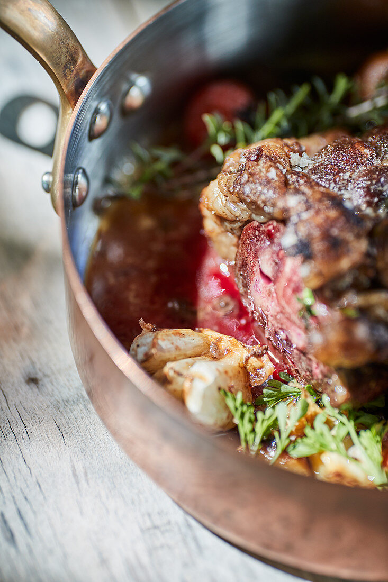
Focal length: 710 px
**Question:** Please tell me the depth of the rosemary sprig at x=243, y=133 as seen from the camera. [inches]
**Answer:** 13.0 inches

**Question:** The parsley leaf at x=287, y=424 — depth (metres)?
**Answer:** 0.247 metres

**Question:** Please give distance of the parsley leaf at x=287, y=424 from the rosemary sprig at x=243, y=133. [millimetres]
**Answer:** 146 millimetres

